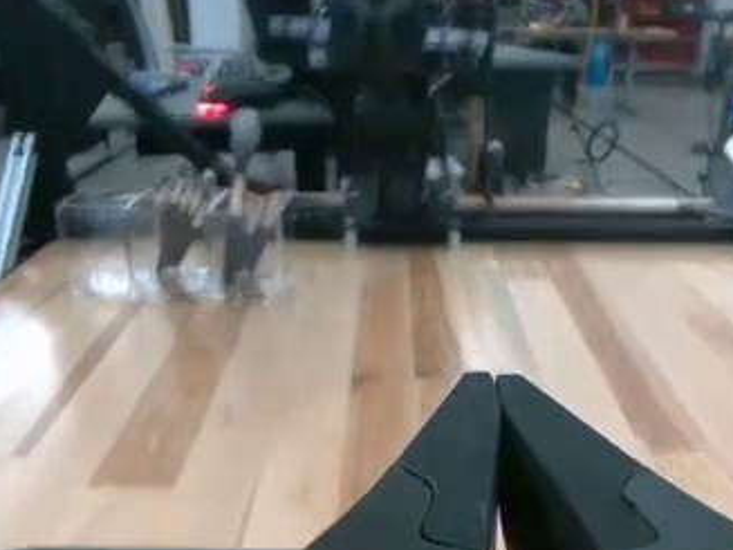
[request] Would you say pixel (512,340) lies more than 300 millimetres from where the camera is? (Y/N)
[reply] Y
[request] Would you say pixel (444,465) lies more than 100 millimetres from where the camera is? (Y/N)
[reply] N
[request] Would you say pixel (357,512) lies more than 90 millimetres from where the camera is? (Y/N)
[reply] N
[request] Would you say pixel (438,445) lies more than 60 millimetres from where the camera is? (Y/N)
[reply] Y
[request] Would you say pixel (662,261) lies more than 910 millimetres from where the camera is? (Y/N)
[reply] N
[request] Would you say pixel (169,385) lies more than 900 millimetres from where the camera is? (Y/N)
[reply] N
